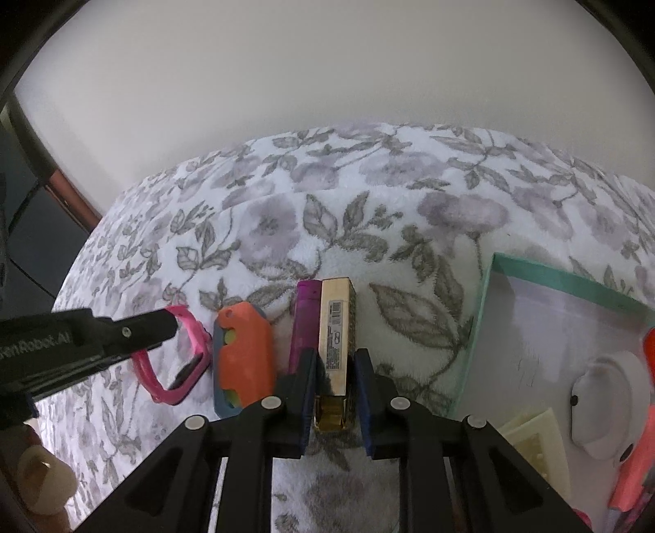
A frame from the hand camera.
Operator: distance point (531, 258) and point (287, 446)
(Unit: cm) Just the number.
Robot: 17.6
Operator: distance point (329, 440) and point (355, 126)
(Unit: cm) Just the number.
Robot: 32.6
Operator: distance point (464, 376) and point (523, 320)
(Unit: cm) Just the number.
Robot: 6.2
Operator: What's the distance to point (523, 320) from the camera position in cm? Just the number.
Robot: 11.2
